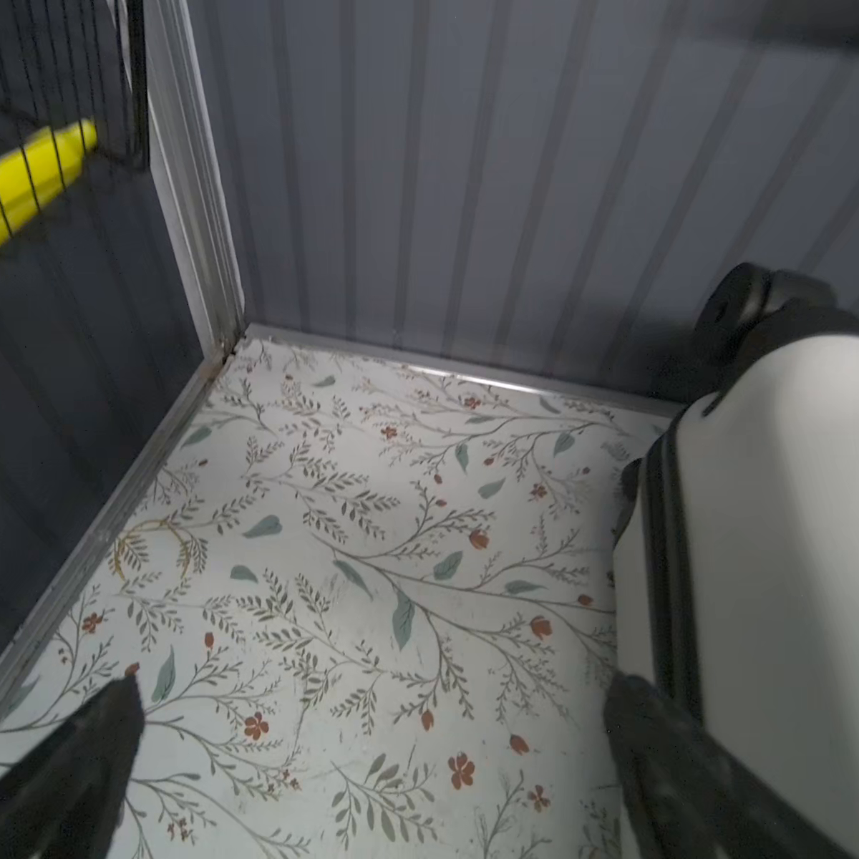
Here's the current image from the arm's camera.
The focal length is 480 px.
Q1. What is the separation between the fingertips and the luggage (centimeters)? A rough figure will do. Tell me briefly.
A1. Close to 17 centimeters.

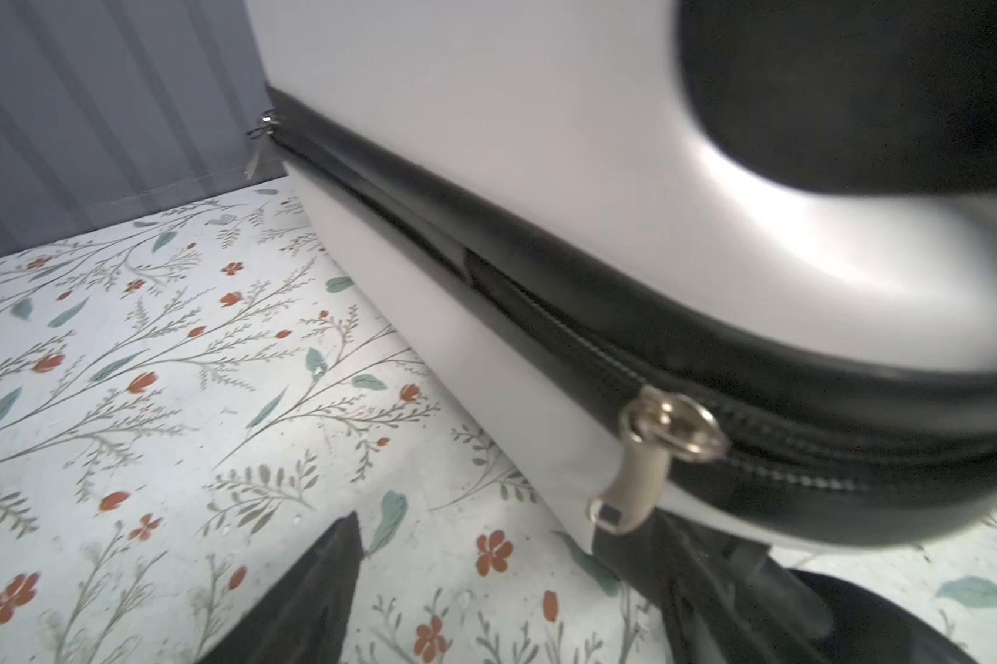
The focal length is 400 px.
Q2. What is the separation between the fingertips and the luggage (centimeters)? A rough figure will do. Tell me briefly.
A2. Close to 8 centimeters.

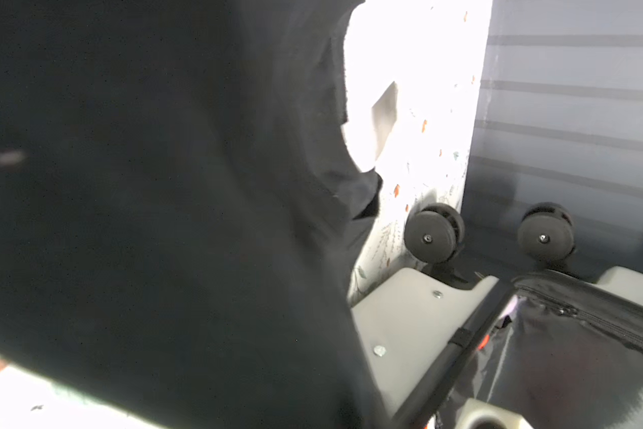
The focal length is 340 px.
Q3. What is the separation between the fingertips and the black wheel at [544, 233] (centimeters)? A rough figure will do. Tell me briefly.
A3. Close to 41 centimeters.

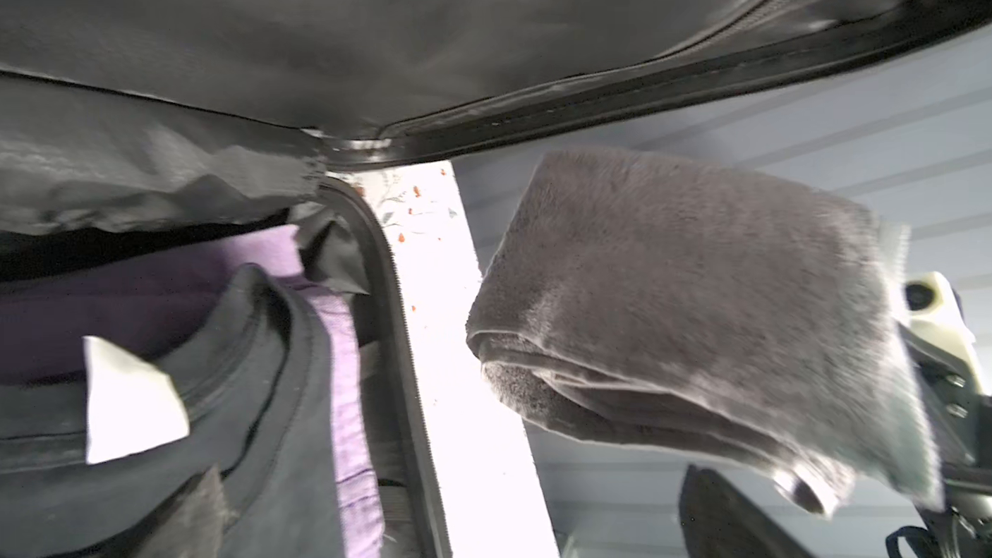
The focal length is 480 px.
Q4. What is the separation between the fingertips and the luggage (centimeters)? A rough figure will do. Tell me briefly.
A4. Close to 15 centimeters.

